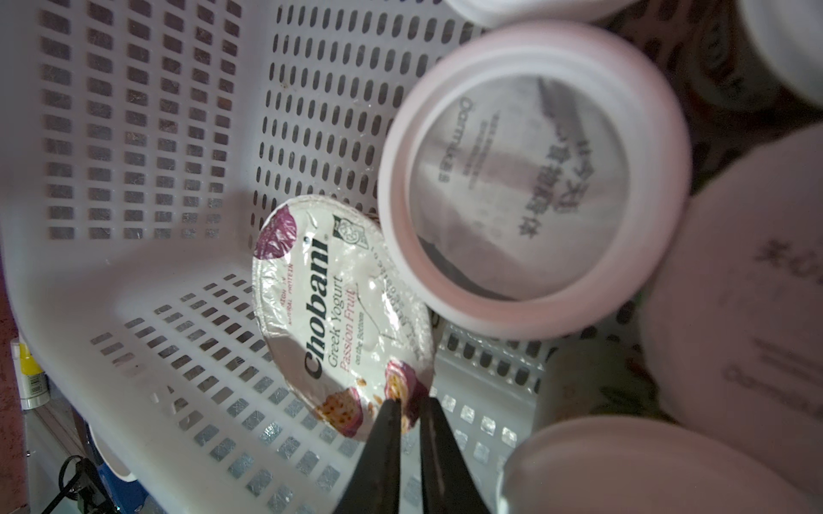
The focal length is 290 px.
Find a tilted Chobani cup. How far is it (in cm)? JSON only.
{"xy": [342, 311], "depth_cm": 11.2}
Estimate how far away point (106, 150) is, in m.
0.154
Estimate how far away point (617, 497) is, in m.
0.063
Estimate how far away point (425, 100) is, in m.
0.074
